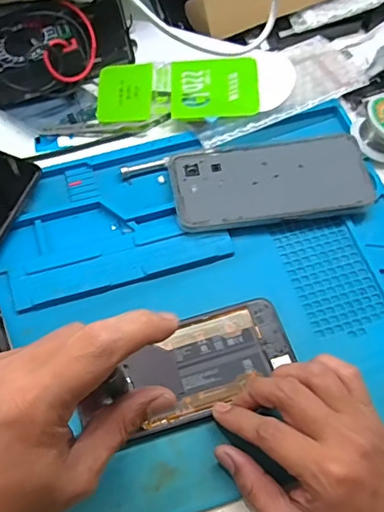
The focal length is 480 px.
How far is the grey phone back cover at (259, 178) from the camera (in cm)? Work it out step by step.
Opposite edges: (173, 198), (369, 173)
True size: about 17.4 cm
Size in pixels = sqrt((369 - 173)^2 + (198 - 173)^2) = 198 px
Depth = focal length * true size / size in pixels = 480 * 17.4 / 198 = 42.2 cm
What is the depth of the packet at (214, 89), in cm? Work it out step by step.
Opposite edges: (170, 89), (259, 89)
True size: about 8.5 cm
Size in pixels = 259 - 170 = 89 px
Depth = focal length * true size / size in pixels = 480 * 8.5 / 89 = 45.8 cm
